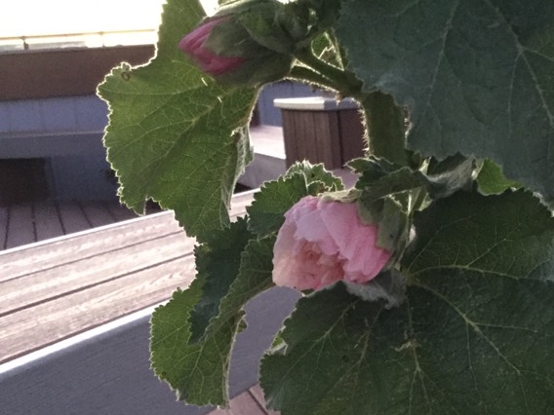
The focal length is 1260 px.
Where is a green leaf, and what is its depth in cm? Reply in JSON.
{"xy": [445, 347], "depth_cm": 57.2}
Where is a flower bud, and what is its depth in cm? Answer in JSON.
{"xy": [249, 40], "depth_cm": 56.4}
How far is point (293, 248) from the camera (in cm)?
55.6
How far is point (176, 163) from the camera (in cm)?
68.3
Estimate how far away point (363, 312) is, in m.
0.580
